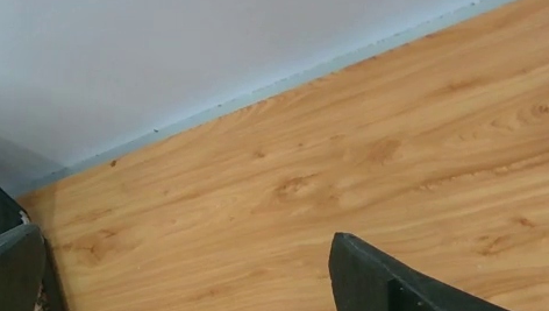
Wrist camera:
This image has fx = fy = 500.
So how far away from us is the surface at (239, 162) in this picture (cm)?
67.8
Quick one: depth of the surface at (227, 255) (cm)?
61.3
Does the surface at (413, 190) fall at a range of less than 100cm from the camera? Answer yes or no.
yes
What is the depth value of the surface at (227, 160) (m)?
0.689
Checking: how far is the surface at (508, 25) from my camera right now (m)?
0.614
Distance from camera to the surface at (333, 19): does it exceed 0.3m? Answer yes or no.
yes
